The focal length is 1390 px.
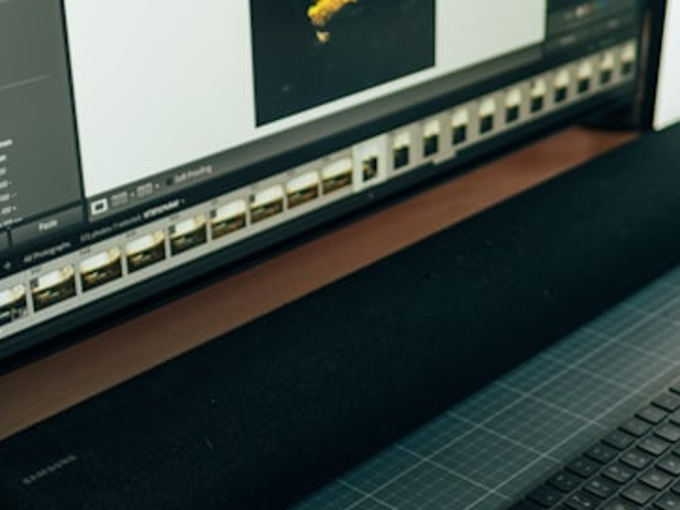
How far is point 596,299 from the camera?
37.0 inches

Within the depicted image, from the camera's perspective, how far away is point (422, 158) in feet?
3.18

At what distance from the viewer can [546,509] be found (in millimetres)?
743

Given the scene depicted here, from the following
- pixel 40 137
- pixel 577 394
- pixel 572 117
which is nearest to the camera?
pixel 40 137

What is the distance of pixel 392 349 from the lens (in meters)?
0.82

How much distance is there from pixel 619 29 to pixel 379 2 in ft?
0.98

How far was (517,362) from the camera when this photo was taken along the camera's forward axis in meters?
0.90

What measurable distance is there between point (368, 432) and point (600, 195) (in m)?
0.32

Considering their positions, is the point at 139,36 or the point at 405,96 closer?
the point at 139,36

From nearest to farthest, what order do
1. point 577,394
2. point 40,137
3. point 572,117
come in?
point 40,137 → point 577,394 → point 572,117

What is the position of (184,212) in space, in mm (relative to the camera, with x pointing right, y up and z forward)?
(-91, 24, 814)

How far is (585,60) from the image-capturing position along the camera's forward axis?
110cm

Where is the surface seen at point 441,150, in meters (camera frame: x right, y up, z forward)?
(0.07, 0.07, 0.98)

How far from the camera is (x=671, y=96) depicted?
1.19 metres

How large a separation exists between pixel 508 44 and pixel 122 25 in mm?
360

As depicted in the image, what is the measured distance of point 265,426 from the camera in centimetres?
74

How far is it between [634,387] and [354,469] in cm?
20

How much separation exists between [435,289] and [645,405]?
15cm

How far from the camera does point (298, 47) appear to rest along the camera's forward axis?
33.7 inches

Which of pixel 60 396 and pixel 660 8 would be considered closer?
pixel 60 396

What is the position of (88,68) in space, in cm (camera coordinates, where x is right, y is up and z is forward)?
(-13, 10, 74)

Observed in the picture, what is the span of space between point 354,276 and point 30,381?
219mm

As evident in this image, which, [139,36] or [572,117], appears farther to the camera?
[572,117]
